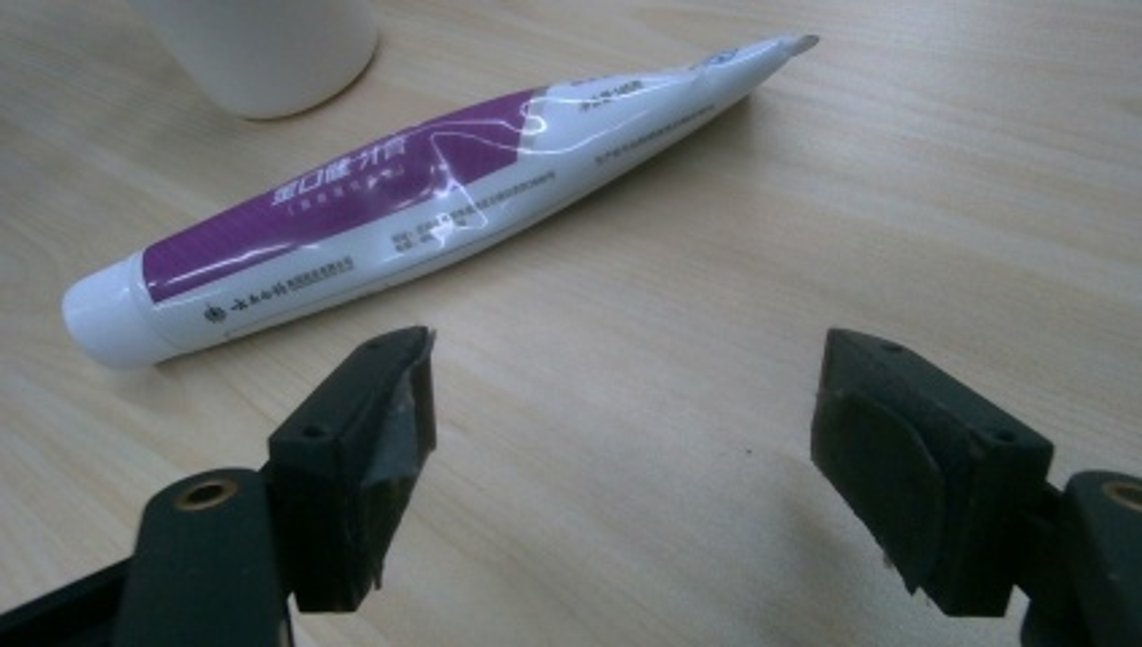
Work out how long the tube is.
A. 0.405 meters
B. 0.195 meters
C. 0.584 meters
D. 0.281 meters
B. 0.195 meters
Does the width of the tube exceed 0.026 meters?
A. No
B. Yes
B. Yes
How much distance separates the camera from the tube?
A. 0.091 meters
B. 0.151 meters
C. 0.249 meters
D. 0.055 meters
B. 0.151 meters
